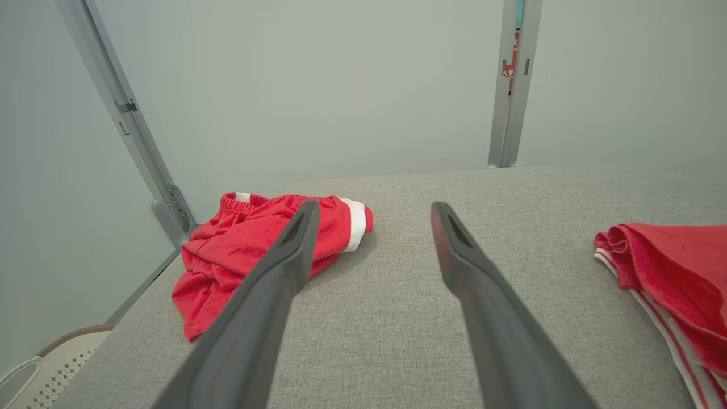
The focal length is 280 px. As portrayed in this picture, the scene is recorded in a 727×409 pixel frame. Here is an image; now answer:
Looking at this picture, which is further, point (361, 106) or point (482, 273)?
point (361, 106)

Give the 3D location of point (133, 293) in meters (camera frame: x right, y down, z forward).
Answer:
(-0.587, 0.252, 0.687)

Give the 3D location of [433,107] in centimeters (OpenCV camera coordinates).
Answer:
(17.5, -22.0, 69.5)

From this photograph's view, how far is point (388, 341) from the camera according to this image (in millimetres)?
214

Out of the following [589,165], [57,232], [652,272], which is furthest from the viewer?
[57,232]

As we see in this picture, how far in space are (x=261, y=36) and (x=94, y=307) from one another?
2.378ft

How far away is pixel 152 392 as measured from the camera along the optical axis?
203mm

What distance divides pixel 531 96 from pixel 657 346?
0.62 meters

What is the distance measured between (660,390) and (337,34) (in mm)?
727

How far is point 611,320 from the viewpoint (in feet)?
0.67

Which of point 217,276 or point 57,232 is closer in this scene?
point 217,276

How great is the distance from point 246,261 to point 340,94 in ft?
1.77

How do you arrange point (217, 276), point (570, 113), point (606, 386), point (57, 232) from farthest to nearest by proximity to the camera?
1. point (570, 113)
2. point (57, 232)
3. point (217, 276)
4. point (606, 386)

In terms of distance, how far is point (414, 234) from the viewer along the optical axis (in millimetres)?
314

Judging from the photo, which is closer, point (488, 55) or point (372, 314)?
point (372, 314)

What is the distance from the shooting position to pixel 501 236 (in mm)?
296

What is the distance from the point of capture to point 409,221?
33.7 centimetres

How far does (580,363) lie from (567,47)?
2.259 ft

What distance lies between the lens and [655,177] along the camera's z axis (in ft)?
1.22

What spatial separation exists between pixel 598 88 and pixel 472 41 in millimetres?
329

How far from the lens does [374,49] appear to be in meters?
0.64

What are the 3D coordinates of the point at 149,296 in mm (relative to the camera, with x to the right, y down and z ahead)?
(-244, 116, 309)

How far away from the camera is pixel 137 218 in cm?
70.7
